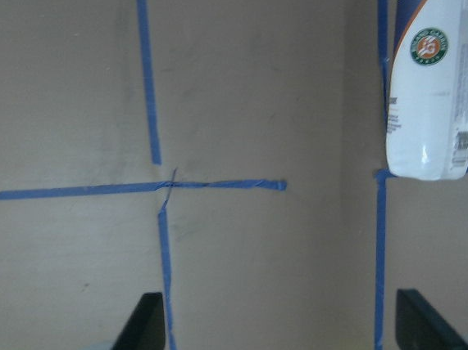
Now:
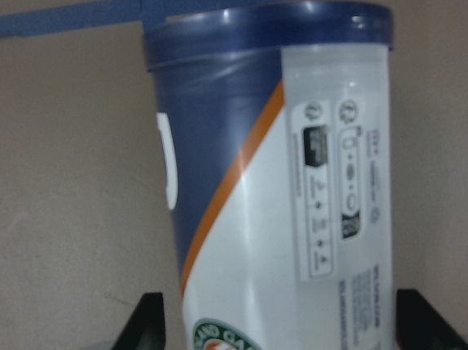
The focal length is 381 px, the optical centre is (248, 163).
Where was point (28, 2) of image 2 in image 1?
out of view
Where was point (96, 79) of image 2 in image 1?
out of view
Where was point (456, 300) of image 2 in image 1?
out of view
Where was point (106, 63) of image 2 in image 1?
out of view
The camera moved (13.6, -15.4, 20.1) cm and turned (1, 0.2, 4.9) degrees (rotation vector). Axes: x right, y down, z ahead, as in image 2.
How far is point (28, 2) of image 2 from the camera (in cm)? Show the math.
Same point in image 1: out of view, so can't triangulate
Depth ≈ 15.2 cm
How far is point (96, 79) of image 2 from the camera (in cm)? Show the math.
Same point in image 1: out of view, so can't triangulate
Depth ≈ 15.7 cm
